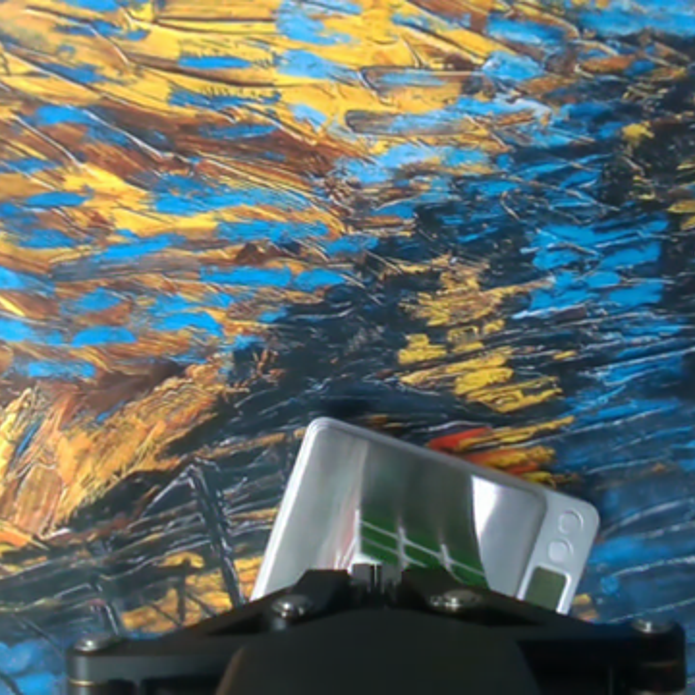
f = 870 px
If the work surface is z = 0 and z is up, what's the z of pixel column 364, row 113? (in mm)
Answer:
0
